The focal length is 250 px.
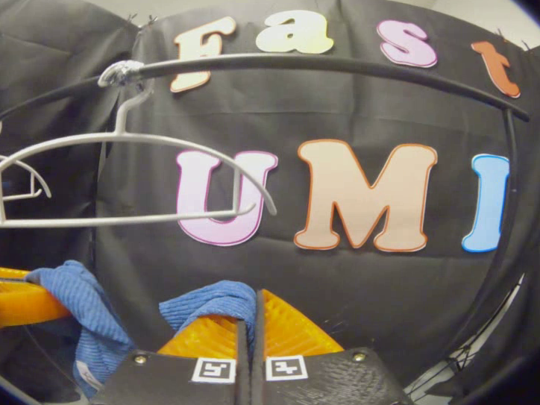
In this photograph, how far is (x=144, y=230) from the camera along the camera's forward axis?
673 millimetres

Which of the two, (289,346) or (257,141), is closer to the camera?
(289,346)

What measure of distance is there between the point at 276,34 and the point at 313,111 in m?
0.34

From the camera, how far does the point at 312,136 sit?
59.6 cm

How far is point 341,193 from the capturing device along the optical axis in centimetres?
58.3

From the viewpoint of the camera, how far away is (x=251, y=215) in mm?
636

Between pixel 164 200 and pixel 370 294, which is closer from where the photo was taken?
pixel 370 294

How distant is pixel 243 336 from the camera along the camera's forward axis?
9.0 centimetres

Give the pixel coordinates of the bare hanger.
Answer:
(121, 180)

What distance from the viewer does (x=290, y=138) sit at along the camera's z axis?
615 mm

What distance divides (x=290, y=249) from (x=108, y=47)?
42.45 inches

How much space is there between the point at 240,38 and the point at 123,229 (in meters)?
0.83

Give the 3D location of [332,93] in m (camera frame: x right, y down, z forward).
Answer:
(0.173, -0.327, 0.567)

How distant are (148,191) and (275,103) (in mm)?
498

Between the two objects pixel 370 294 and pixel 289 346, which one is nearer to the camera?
pixel 289 346

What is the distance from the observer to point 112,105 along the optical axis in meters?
0.72

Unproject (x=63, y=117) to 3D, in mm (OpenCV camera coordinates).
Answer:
(-633, -294, 484)

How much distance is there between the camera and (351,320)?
57.5 centimetres
